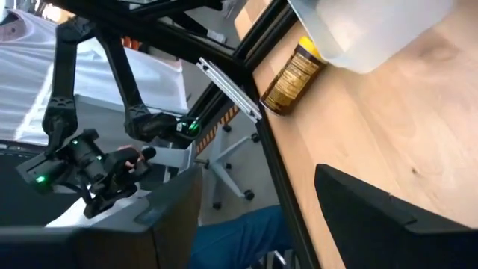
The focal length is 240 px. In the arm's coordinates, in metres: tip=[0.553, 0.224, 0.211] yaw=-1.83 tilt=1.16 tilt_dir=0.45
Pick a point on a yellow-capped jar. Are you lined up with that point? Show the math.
Yellow-capped jar: pixel (291, 83)
Going straight down, the gripper lands at: (437, 207)
Error right in the picture: about -0.105 m
Error up in the picture: about 0.172 m
Picture right, in the arm's axes = (cos(yaw), sin(yaw)) = (cos(-1.83), sin(-1.83)) = (-0.256, -0.967)
Picture up, in the arm's axes = (-sin(yaw), cos(yaw)) = (0.967, -0.256)
Move = error right * picture right + error up * picture up = -0.105 * (-0.256, -0.967) + 0.172 * (0.967, -0.256) = (0.193, 0.058) m
New position = tip + move = (0.553, 0.224) + (0.193, 0.058) = (0.746, 0.282) m
Distance to move = sqrt(0.193^2 + 0.058^2) = 0.202 m
Lined up (within 0.02 m)? 0.202 >= 0.02, so no
